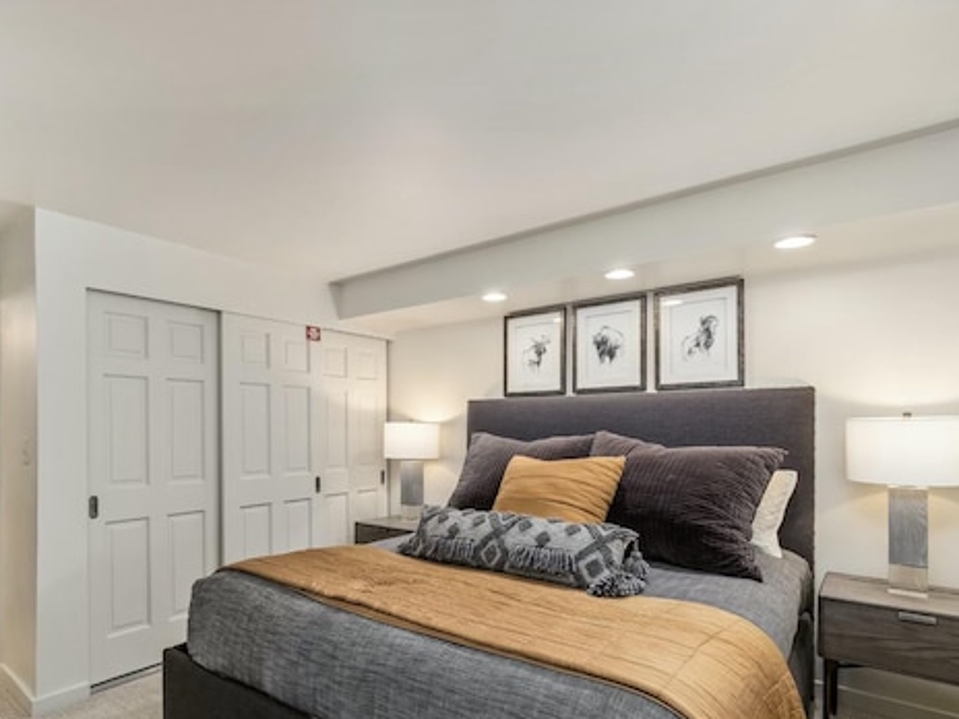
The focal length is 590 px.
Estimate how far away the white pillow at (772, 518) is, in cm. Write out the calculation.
Edge pixels: (782, 468), (765, 554)
True size: about 38.6 cm
Size in pixels = sqrt((782 - 765)^2 + (554 - 468)^2) = 88 px
Depth = focal length * true size / size in pixels = 590 * 38.6 / 88 = 258.8 cm
